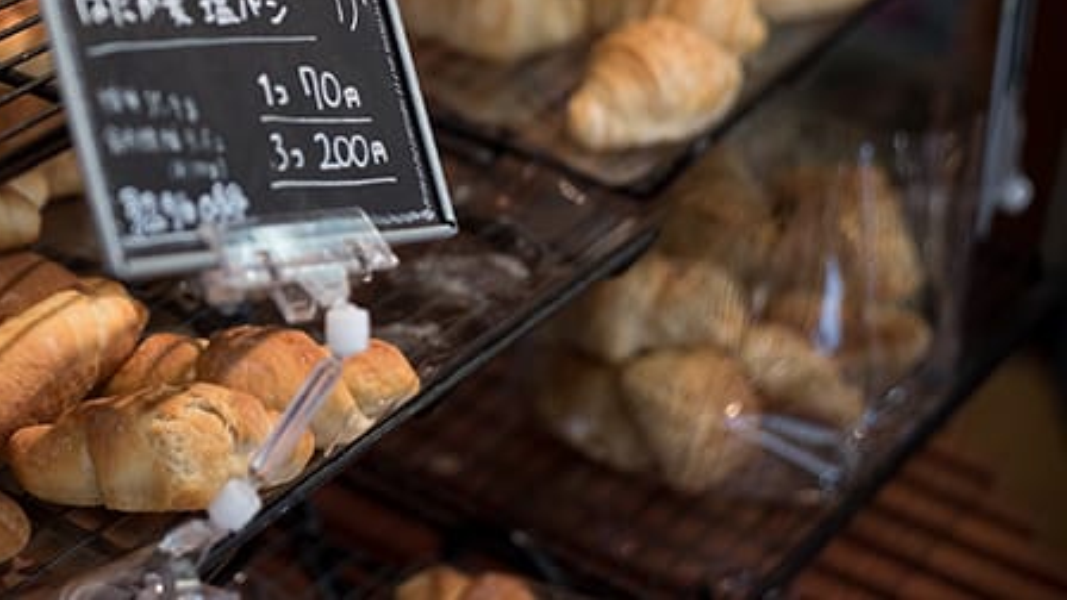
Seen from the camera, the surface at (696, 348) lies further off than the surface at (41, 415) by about 0.46 metres.
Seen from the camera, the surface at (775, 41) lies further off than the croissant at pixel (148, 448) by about 0.52 metres.
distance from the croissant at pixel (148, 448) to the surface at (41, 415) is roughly 0.06 metres
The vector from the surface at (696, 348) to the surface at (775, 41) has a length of 0.16 metres.
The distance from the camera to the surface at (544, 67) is 1.68 metres.
